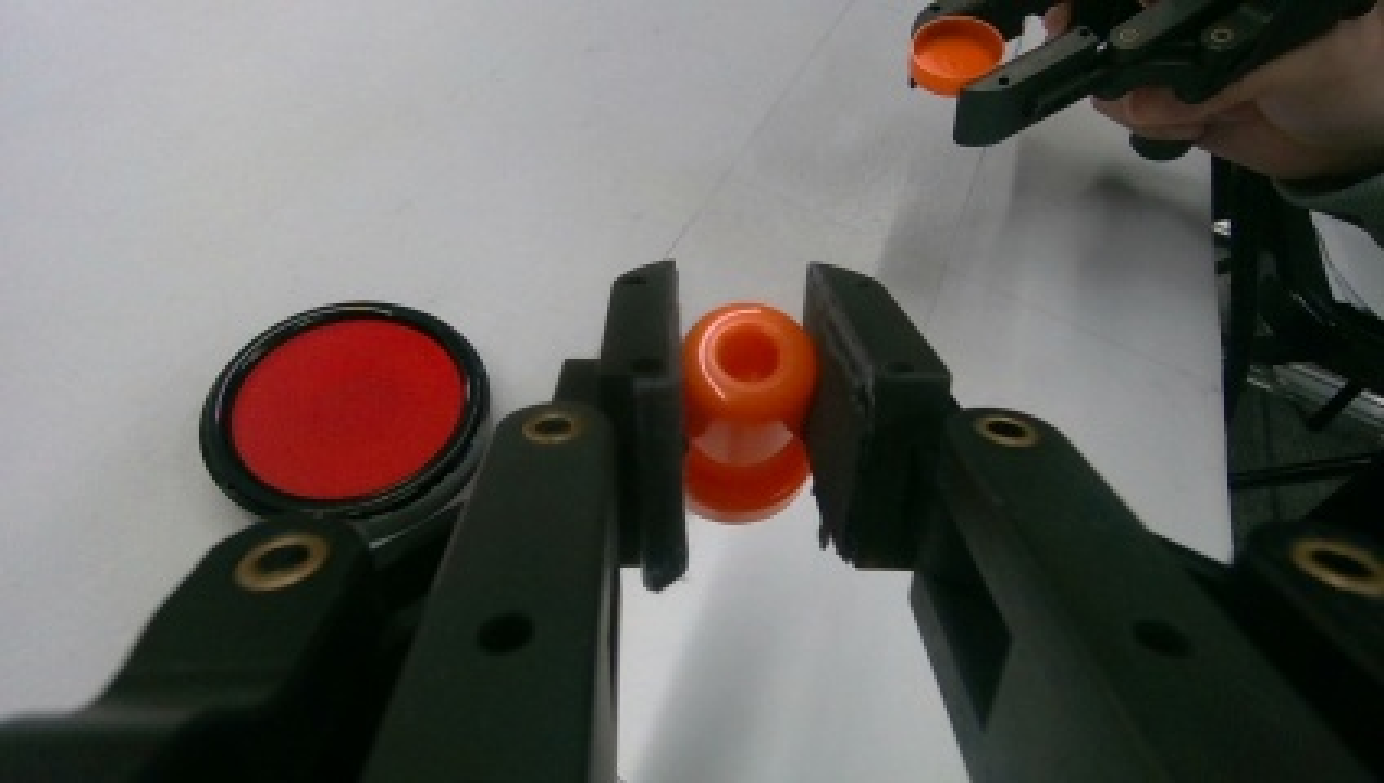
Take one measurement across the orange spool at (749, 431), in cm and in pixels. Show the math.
Real size ~ 3.1 cm
Opposite edges: (749, 305), (749, 520)
Apparent size = 520 - 305 = 215 px
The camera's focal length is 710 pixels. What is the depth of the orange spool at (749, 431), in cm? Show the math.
Distance from the camera = focal length * real size / apparent size = 710 * 3.1 / 215 = 10.2 cm
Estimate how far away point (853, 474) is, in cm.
8.2
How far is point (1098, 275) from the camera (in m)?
0.28
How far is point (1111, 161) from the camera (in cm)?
33.4
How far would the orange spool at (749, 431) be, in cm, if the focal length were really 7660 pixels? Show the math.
Distance from the camera = focal length * real size / apparent size = 7660 * 3.1 / 215 = 110.4 cm
